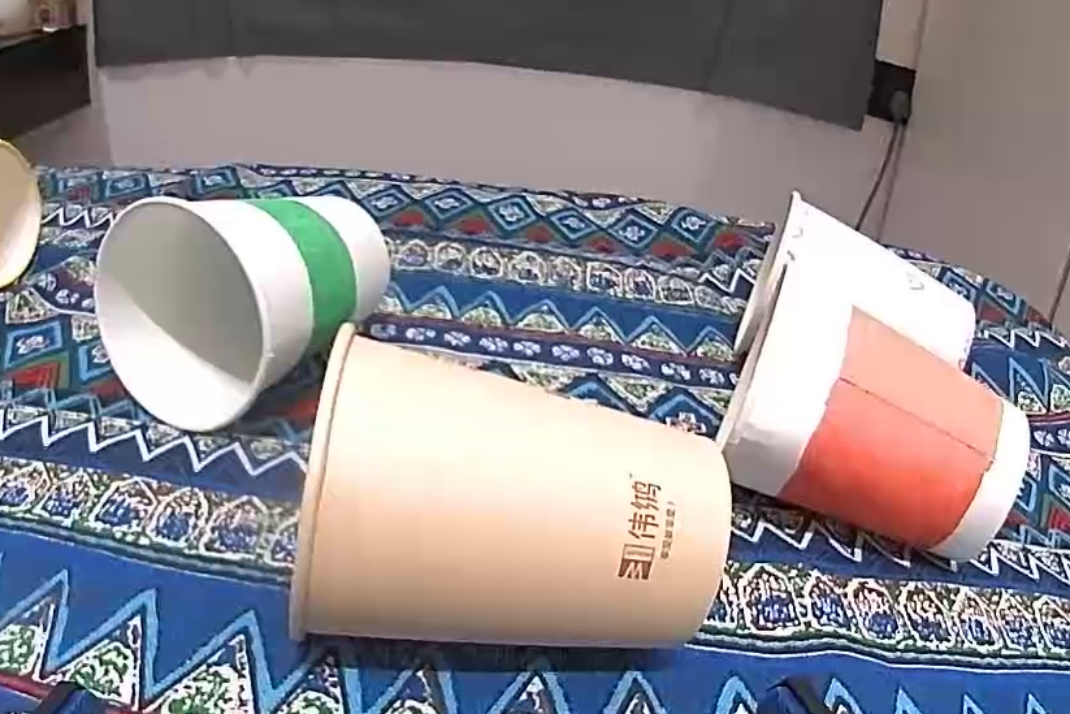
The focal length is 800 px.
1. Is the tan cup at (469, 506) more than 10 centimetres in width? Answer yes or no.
No.
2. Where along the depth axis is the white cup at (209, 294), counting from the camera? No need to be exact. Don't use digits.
Twenty-six centimetres.
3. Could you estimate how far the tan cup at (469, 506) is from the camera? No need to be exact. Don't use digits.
Fifteen centimetres.
